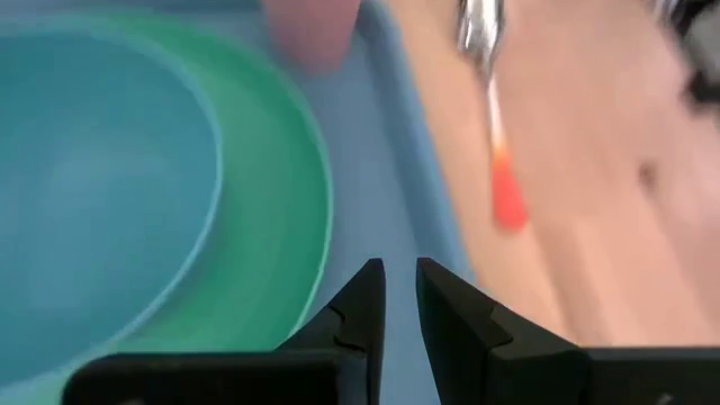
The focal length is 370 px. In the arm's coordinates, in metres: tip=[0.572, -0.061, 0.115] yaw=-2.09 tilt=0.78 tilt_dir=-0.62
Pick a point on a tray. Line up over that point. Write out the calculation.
Tray: pixel (396, 225)
Spot straight below the gripper: (363, 316)
Offset right in the picture ≈ 0.020 m
Offset up in the picture ≈ 0.054 m
Picture right, in the arm's axes = (cos(yaw), sin(yaw)) = (cos(-2.09), sin(-2.09)) = (-0.496, -0.868)
Picture up, in the arm's axes = (-sin(yaw), cos(yaw)) = (0.868, -0.496)
Move = offset right · picture right + offset up · picture up = 0.020 · (-0.496, -0.868) + 0.054 · (0.868, -0.496) = (0.037, -0.044) m
New position = tip + move = (0.572, -0.061) + (0.037, -0.044) = (0.609, -0.105) m
Distance to move = √(0.037² + (-0.044)²) = 0.057 m
Lined up to begin with (within 0.02 m)? 0.057 ≥ 0.02, so no
